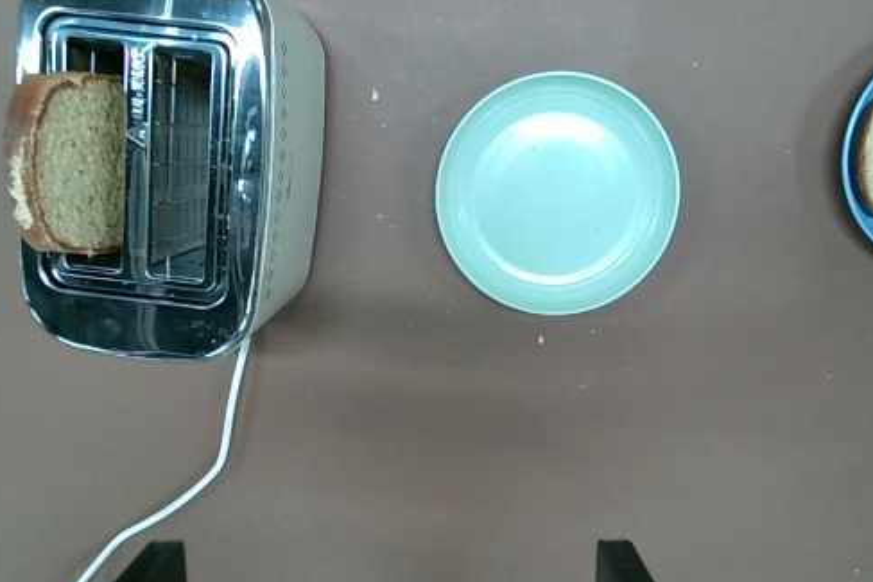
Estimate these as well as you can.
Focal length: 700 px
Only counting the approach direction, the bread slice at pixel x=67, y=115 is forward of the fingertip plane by 23.4cm.
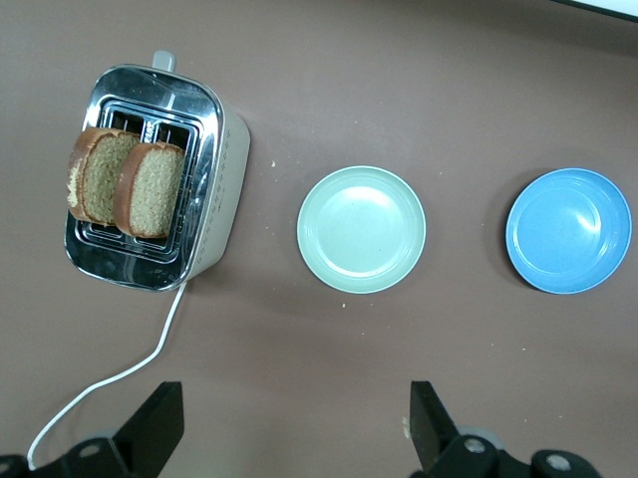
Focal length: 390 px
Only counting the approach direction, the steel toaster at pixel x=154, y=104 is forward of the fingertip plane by 27.3cm.
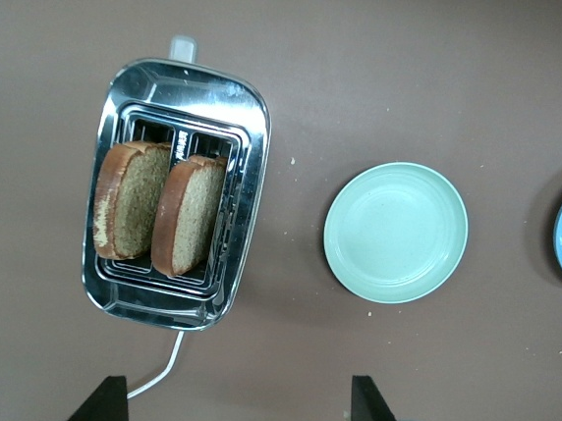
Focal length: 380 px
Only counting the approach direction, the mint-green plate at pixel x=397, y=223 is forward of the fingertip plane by 37.7cm.
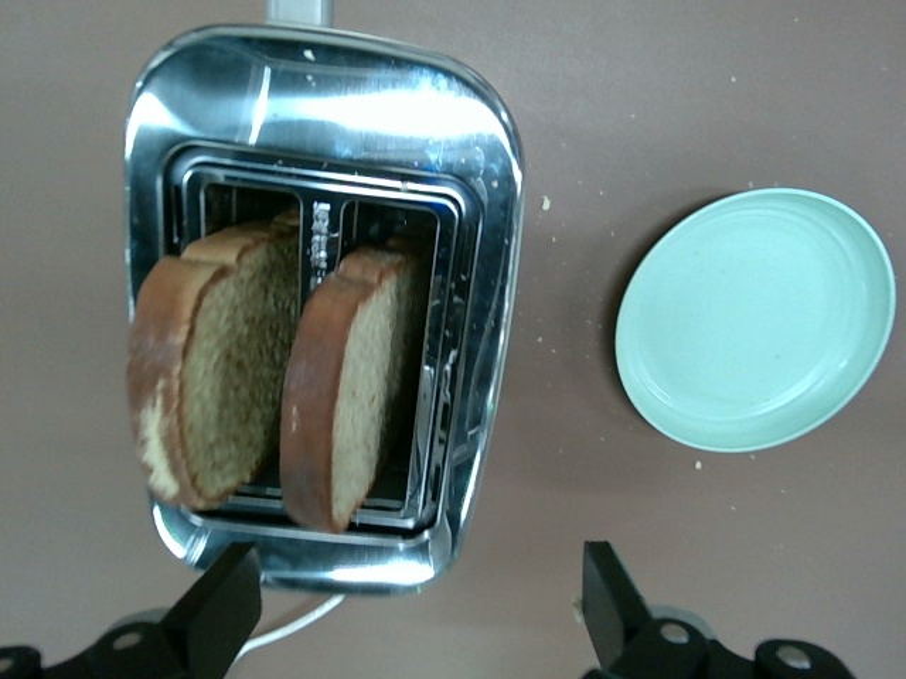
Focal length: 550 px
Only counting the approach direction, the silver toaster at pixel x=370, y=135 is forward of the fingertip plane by 4.2cm.
